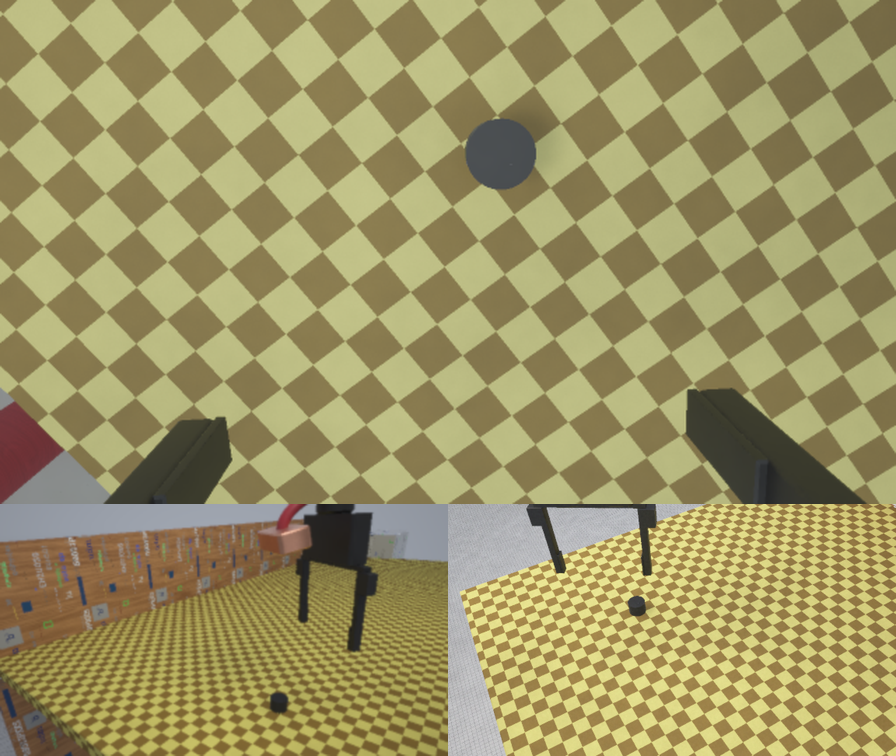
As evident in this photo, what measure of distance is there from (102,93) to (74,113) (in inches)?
0.59

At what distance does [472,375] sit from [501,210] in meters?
0.08

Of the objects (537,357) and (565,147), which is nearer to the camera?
(565,147)

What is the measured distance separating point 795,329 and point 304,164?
0.770 feet

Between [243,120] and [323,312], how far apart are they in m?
0.09

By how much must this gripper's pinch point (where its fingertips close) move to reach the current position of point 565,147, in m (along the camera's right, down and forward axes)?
(0.048, -0.085, 0.110)

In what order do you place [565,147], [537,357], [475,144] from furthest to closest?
[537,357], [565,147], [475,144]

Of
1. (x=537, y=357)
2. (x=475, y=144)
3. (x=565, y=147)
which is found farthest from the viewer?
(x=537, y=357)

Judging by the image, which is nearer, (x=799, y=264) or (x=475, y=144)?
(x=475, y=144)

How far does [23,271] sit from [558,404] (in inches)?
9.91

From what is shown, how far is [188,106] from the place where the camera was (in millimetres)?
237

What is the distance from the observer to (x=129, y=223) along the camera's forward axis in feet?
0.81

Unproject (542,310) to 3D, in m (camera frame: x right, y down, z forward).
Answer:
(0.043, 0.027, 0.257)

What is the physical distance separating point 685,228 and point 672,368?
0.07 meters

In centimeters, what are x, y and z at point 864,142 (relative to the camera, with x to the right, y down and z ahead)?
(17.8, -4.7, 24.0)

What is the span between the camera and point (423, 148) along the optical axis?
241 millimetres

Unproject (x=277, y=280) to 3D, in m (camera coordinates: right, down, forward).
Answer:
(-0.077, 0.013, 0.254)

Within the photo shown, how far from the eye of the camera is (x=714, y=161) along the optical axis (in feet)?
0.79

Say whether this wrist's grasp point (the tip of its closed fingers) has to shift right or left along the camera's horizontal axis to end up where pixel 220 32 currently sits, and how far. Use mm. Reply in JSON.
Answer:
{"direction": "left", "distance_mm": 96}

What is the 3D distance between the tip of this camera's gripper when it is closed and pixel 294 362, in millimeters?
152

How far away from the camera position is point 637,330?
0.26 meters

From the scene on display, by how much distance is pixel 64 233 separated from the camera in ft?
0.82

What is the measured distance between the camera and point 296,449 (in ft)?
0.90

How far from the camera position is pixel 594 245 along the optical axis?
0.25m

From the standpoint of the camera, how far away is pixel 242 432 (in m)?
0.27
